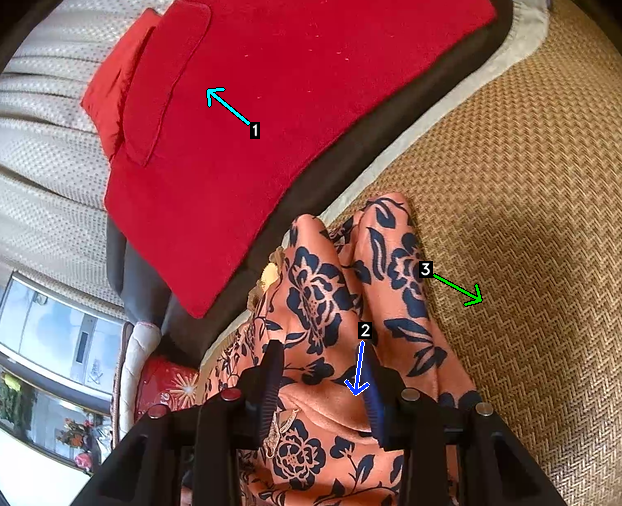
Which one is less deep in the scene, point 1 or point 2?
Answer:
Point 2
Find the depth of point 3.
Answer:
About 14.8 cm
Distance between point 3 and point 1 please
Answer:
About 47.5 cm
